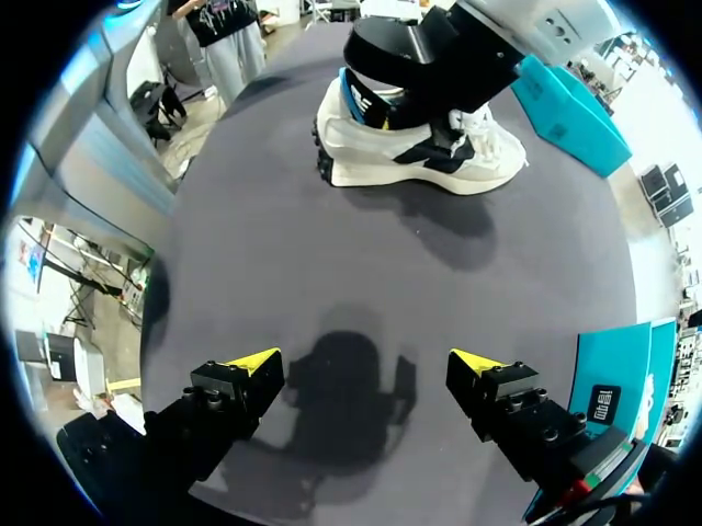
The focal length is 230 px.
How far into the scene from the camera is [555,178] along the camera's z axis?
30.3cm

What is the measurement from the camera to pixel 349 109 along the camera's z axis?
0.18m

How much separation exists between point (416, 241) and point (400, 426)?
20.3cm

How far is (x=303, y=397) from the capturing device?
0.667 ft

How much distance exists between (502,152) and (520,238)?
0.12m

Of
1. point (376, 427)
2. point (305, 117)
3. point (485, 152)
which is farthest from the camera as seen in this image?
point (305, 117)

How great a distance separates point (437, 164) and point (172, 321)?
0.38 metres

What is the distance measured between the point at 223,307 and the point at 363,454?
22.3cm

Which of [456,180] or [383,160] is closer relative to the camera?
[383,160]

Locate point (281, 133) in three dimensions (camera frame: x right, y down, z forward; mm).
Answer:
(-128, -206, 288)

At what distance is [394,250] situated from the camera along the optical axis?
0.25 meters

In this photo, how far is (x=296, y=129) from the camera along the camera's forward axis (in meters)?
0.29

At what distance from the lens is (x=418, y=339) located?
225 mm

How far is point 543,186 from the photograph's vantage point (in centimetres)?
29.2

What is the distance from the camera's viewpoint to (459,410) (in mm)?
205

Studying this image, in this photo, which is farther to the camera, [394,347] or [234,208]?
[234,208]

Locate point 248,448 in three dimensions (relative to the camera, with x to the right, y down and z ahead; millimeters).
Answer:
(-136, 207, 179)

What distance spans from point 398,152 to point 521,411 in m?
0.23

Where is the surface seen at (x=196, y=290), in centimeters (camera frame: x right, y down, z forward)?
(-20.4, 2.6, 22.3)

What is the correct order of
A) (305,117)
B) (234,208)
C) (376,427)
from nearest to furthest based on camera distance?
1. (376,427)
2. (234,208)
3. (305,117)

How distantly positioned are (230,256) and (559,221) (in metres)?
0.48

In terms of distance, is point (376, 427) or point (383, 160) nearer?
point (376, 427)

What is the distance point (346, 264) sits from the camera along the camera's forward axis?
0.24 meters
